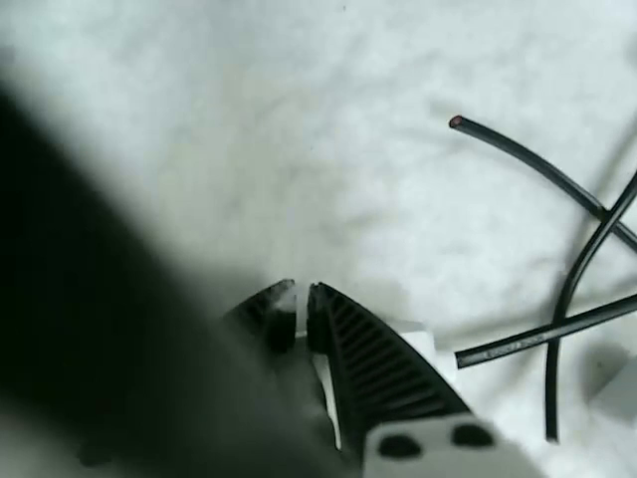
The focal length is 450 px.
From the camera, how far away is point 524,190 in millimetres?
138

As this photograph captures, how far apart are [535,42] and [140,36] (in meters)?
0.119

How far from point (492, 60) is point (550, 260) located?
0.211 feet

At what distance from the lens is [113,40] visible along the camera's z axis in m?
0.125

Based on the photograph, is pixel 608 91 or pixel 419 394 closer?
pixel 419 394

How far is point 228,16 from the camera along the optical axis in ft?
0.421

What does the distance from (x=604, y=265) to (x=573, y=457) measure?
59 millimetres

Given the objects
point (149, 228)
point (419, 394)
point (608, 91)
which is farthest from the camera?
point (608, 91)

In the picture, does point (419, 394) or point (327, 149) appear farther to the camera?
point (327, 149)

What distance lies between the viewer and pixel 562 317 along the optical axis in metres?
0.138

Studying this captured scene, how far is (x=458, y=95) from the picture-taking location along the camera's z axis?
0.137 metres

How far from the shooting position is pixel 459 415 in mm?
84

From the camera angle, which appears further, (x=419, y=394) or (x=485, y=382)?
(x=485, y=382)

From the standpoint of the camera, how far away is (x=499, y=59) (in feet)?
0.458

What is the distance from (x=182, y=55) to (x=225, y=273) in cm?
6.2

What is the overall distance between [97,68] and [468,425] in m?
0.127

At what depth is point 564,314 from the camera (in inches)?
5.42

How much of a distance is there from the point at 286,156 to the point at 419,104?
1.71 inches

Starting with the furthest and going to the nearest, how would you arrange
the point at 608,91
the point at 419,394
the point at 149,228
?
the point at 608,91
the point at 149,228
the point at 419,394

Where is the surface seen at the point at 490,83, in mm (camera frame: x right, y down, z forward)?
(50, -48, 139)

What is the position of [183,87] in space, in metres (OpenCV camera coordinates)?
(-0.040, -0.042, 0.126)

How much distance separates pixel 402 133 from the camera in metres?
0.133

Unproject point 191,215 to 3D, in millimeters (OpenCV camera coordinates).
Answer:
(-37, -6, 123)
